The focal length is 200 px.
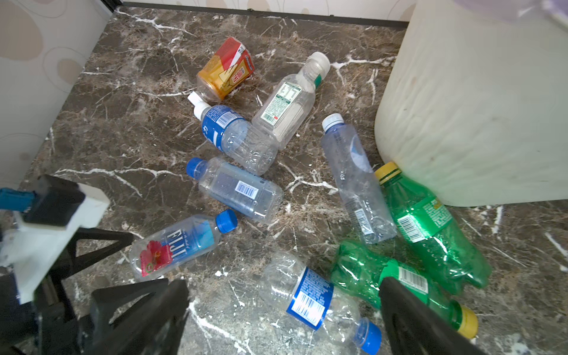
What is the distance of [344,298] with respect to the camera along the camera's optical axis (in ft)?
0.80

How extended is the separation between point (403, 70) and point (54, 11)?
759 millimetres

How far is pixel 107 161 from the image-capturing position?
0.41 m

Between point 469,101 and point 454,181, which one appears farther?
point 454,181

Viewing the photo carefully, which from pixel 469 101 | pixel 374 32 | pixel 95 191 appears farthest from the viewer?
pixel 374 32

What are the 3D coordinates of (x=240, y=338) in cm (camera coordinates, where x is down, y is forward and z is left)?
(22.3, 29.0, 6.3)

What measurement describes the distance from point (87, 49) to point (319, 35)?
0.62 metres

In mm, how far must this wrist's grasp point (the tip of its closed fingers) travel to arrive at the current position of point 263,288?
188

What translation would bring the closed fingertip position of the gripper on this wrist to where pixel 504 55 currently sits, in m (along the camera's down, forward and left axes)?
(-0.110, 0.011, -0.118)

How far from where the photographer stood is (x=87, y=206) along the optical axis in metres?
0.18

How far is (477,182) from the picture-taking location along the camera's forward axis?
18.9 centimetres

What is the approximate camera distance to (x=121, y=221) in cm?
36.8

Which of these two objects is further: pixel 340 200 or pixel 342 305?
pixel 340 200

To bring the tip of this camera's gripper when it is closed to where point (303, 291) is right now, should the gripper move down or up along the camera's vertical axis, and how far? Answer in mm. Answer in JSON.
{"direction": "down", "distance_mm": 81}

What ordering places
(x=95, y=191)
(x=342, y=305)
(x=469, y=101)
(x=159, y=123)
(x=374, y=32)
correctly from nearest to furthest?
(x=469, y=101)
(x=95, y=191)
(x=342, y=305)
(x=374, y=32)
(x=159, y=123)

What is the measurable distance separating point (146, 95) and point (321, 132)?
0.39 m

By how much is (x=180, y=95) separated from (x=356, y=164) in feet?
1.24

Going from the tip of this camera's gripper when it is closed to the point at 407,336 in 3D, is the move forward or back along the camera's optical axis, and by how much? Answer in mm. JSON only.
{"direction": "back", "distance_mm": 21}

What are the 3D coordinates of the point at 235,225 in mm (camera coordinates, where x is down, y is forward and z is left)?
(71, 301, 73)

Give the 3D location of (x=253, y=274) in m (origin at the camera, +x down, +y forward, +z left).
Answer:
(0.143, 0.309, 0.047)

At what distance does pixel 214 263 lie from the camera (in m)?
0.32

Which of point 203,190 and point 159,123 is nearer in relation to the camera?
point 203,190

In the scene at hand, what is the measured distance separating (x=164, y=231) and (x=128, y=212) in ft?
0.45

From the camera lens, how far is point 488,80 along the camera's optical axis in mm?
119

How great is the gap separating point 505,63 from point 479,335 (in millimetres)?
308

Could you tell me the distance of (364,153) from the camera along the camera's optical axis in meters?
0.28

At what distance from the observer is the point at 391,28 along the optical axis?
0.38 meters
